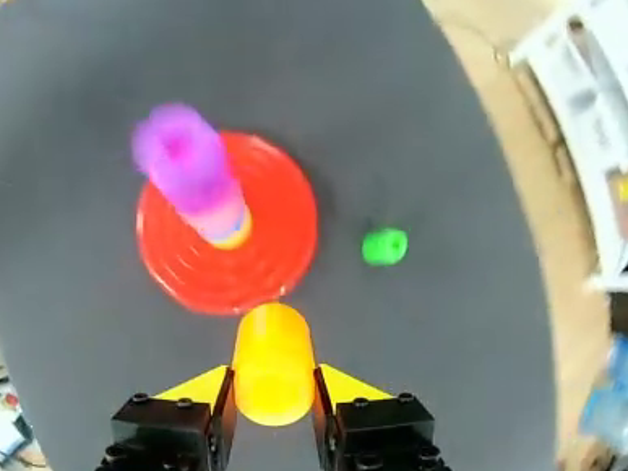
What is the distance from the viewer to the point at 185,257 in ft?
0.971

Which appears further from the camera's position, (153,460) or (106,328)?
(106,328)

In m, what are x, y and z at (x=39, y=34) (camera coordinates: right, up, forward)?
(-0.381, 0.296, 0.307)

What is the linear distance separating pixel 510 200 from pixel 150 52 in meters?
0.469

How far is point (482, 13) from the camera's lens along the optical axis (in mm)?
1270

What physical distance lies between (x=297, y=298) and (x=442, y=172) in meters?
0.211

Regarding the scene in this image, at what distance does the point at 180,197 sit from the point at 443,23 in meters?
1.547

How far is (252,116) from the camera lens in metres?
0.340

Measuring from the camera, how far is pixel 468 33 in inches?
48.89

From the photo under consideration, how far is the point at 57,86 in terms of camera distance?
0.309 meters

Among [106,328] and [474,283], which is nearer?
[106,328]

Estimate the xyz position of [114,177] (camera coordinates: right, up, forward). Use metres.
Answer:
(-0.208, 0.063, 0.313)

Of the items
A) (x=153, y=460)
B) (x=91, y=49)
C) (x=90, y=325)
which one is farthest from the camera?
(x=91, y=49)

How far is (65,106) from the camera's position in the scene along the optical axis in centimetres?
30.9

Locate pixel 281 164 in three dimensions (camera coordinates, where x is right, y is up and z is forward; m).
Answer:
(-0.030, 0.067, 0.319)

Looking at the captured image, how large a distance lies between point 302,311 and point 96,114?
1.037ft

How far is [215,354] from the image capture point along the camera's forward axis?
31.3 centimetres

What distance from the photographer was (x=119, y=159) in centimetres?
31.6

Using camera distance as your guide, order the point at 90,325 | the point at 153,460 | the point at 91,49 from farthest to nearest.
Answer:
the point at 91,49
the point at 90,325
the point at 153,460

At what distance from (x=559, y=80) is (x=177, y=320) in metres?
1.667

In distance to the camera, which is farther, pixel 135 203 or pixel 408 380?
pixel 408 380

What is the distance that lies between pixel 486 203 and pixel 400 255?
0.514 ft

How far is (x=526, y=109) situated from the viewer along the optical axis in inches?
49.10
